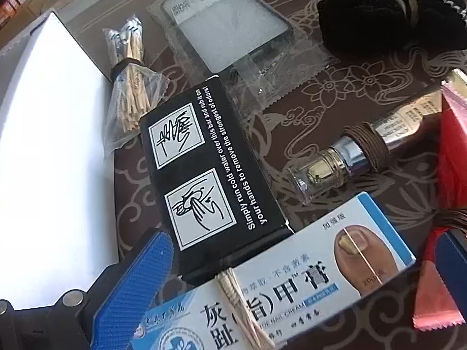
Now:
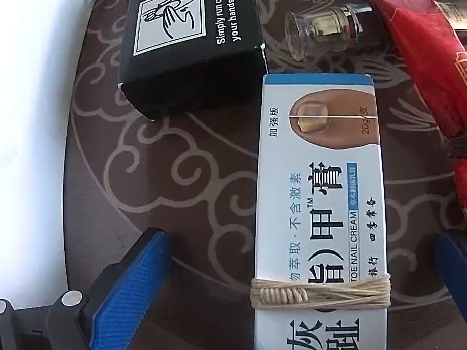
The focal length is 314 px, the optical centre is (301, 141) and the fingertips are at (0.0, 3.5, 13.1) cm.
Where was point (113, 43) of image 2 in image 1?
[141, 184]
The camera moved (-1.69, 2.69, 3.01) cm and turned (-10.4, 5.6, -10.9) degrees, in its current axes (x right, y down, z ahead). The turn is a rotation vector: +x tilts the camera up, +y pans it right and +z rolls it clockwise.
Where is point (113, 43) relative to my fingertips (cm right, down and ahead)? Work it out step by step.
Match in image 1: (141, 184)
Lens distortion: too large to triangulate
Depth by eye ≈ 13.6 cm
Right of the camera ≈ -9.8 cm
Down from the camera ≈ -5.1 cm
From the fingertips = (right, down, depth) − fingertips = (-9.8, -5.1, 13.6) − (0.0, 3.5, 13.1) = (-9.8, -8.6, 0.5) cm
Is that point where the fingertips would close? no
